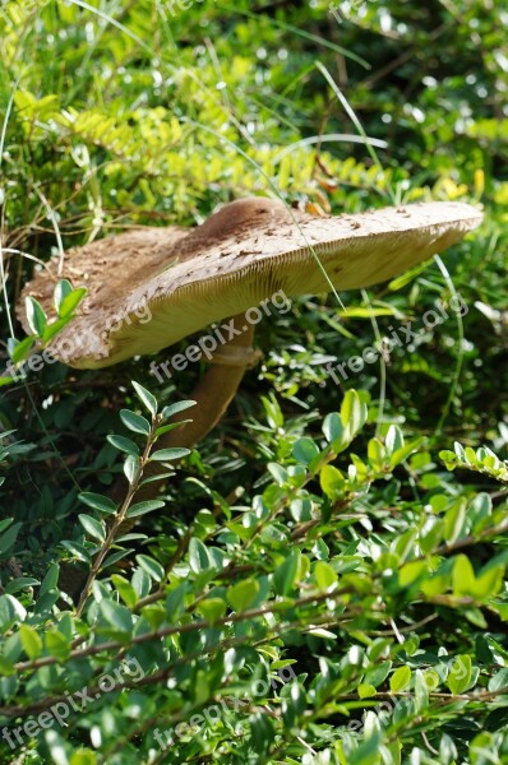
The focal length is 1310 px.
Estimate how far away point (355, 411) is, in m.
0.38
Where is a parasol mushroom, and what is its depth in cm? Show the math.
Pixel: (229, 282)
Endpoints: (26, 328), (474, 209)
Span in the image = √((474 − 26)² + (328 − 209)²) = 464 px
Actual span ≈ 16.4 cm
Distance = focal length × actual span / span in the image = 1310 × 16.4 / 464 = 46.3 cm
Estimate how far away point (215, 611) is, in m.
0.36
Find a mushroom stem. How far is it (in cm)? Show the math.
Pixel: (206, 400)
Endpoints: (137, 501), (253, 327)
Span in the image = √((253 − 137)² + (501 − 327)²) = 209 px
Actual span ≈ 8.1 cm
Distance = focal length × actual span / span in the image = 1310 × 8.1 / 209 = 50.8 cm
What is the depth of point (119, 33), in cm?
67.3
